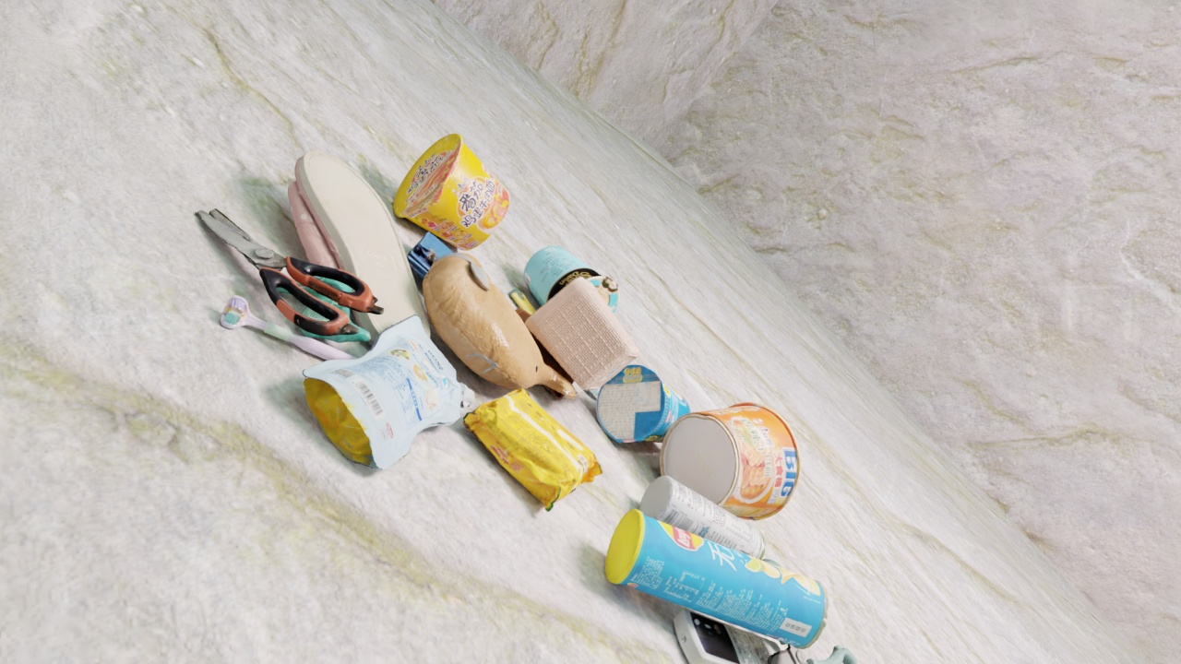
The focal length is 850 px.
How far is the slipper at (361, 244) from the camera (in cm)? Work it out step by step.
Edges: (315, 152), (395, 324)
True size across the line of sight ≈ 20.4 cm
Size in the image = sqrt((395 - 315)^2 + (324 - 152)^2) = 190 px
Distance = focal length * true size / size in the image = 850 * 20.4 / 190 = 91.3 cm
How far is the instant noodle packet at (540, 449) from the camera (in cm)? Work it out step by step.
Edges: (486, 402), (576, 488)
True size across the line of sight ≈ 12.6 cm
Size in the image = sqrt((576 - 486)^2 + (488 - 402)^2) = 124 px
Distance = focal length * true size / size in the image = 850 * 12.6 / 124 = 86.4 cm
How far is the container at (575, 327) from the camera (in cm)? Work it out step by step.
Edges: (554, 296), (618, 372)
True size across the line of sight ≈ 12.2 cm
Size in the image = sqrt((618 - 554)^2 + (372 - 296)^2) = 99 px
Distance = focal length * true size / size in the image = 850 * 12.2 / 99 = 104.7 cm
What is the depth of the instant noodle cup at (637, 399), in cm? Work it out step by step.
Edges: (604, 384), (662, 440)
True size across the line of sight ≈ 10.4 cm
Size in the image = sqrt((662 - 604)^2 + (440 - 384)^2) = 81 px
Distance = focal length * true size / size in the image = 850 * 10.4 / 81 = 109.1 cm
